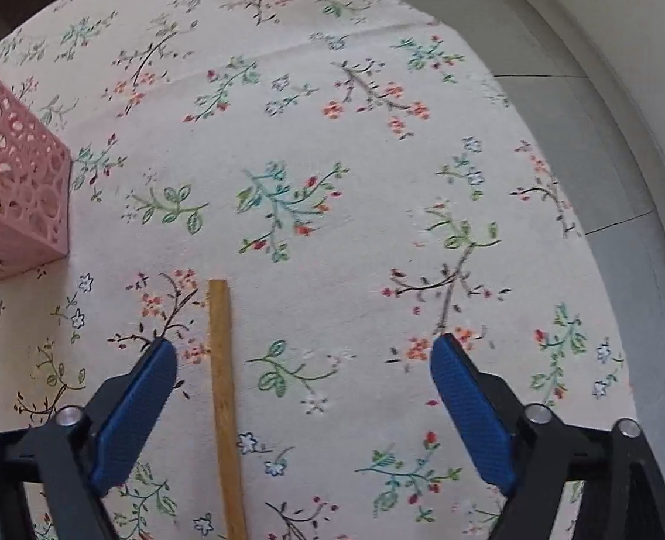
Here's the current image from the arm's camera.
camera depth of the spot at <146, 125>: 16.5 centimetres.
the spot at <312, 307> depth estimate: 14.6 centimetres.
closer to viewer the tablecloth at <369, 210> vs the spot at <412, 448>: The spot at <412, 448>.
